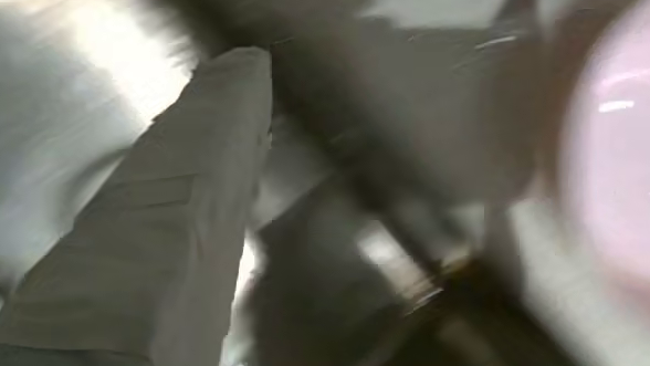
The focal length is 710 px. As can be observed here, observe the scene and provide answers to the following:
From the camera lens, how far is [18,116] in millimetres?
447

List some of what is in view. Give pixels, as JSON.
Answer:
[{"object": "pale pink round shallow bowl", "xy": [646, 153]}]

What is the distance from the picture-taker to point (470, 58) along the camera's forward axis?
0.26 metres

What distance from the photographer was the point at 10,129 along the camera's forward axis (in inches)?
17.61

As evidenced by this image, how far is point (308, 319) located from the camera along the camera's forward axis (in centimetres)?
43.9

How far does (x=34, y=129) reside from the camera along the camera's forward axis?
1.462 feet

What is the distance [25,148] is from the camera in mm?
447
